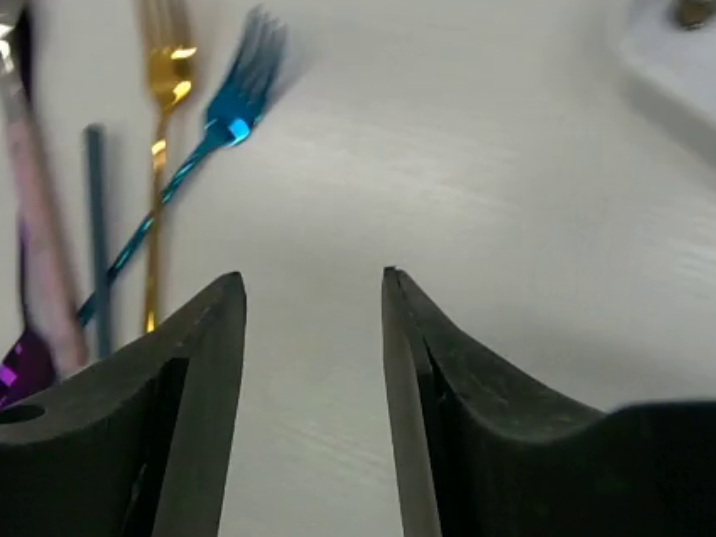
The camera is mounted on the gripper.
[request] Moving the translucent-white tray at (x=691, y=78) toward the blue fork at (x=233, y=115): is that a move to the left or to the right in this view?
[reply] Left.
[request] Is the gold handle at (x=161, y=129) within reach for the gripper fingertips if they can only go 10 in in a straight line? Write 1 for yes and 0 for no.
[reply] 1
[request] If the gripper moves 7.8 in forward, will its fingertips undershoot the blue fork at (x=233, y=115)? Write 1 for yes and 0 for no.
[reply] 0
